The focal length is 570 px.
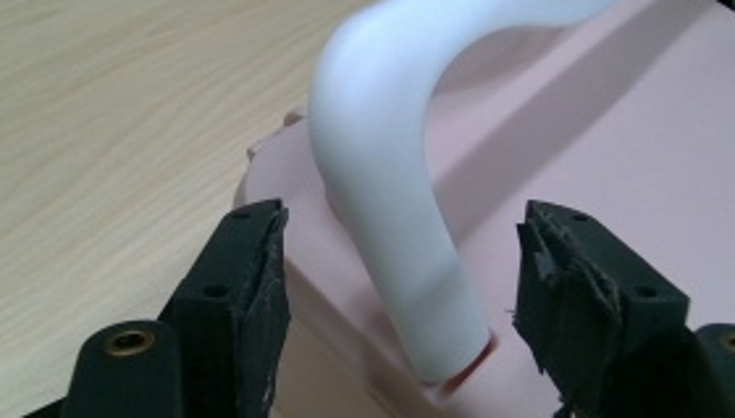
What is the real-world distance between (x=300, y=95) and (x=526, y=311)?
0.977 ft

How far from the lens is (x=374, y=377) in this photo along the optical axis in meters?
0.139

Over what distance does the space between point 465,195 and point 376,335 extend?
0.047 meters

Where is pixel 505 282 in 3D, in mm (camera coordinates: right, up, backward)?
(33, -18, -136)

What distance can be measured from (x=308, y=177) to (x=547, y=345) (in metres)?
0.084

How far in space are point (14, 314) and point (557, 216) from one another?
0.268 meters

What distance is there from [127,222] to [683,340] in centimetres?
28.6

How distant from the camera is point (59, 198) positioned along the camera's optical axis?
1.003 feet

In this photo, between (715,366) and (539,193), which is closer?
(715,366)

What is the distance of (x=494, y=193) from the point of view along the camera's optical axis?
16.0 centimetres

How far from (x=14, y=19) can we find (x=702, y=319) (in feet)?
1.396

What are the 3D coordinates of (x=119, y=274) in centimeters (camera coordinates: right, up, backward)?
(-12.6, -3.3, -28.6)

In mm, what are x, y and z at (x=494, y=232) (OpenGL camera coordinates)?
(33, -6, -150)

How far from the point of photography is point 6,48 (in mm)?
361

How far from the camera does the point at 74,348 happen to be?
26.2 cm

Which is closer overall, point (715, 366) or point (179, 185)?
point (715, 366)

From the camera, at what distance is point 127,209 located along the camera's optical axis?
1.010 feet

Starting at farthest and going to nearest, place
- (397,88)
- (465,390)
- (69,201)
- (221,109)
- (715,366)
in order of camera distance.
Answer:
(221,109), (69,201), (465,390), (397,88), (715,366)

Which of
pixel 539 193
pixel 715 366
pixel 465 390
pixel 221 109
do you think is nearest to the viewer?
pixel 715 366

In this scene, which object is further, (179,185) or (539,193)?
(179,185)

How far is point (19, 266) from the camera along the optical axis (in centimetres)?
28.1

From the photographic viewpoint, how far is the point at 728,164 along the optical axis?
18.1cm

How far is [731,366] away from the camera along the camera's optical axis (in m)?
0.066
